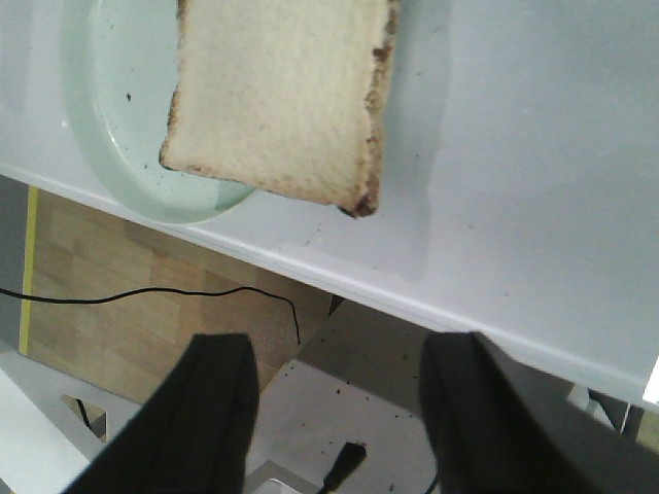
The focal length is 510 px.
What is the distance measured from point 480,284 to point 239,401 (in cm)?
13.9

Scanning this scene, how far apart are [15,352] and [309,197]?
38.6cm

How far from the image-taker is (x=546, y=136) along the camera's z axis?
19.1 cm

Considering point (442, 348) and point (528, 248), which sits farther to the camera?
point (528, 248)

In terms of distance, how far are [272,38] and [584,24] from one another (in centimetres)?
11.6

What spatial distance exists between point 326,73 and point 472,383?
0.136 m

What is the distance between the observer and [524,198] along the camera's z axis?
7.75 inches

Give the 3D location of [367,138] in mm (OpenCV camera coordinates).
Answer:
(15, -35, 186)

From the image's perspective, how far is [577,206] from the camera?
7.40 inches

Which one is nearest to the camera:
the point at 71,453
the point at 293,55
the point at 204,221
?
the point at 293,55

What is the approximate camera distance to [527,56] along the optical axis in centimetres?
19.3

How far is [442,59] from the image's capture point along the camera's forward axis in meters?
0.209

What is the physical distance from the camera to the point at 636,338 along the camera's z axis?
0.596ft

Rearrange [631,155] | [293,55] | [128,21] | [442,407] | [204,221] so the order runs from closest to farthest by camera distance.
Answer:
[442,407] → [631,155] → [293,55] → [204,221] → [128,21]

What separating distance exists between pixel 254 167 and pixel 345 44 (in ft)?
0.200

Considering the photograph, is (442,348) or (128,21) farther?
(128,21)

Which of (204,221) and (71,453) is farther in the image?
(71,453)

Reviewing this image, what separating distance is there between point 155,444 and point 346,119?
0.138 metres

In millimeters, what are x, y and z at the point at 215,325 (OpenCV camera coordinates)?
(-311, 255, 1427)

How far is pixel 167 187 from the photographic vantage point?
11.42 inches

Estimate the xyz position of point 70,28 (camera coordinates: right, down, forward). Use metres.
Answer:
(-0.151, -0.122, 0.301)

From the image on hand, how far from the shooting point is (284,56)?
0.203 m

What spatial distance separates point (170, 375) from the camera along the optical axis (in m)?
0.097
